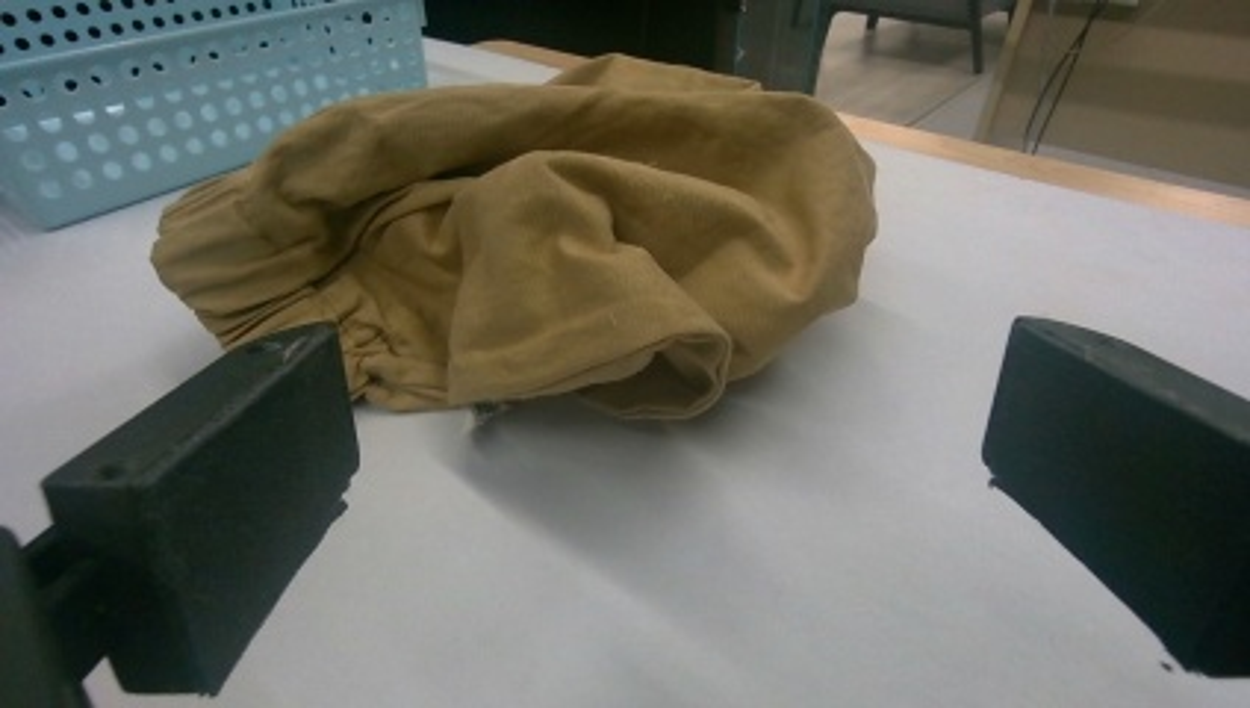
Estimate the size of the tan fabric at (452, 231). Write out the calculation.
Real size ≈ 23.6 cm
Edge pixels: (164, 222), (868, 244)
Apparent size = √((868 - 164)² + (244 - 222)²) = 704 px
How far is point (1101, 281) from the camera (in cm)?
29.4
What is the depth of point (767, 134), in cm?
21.9
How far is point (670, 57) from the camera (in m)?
1.500
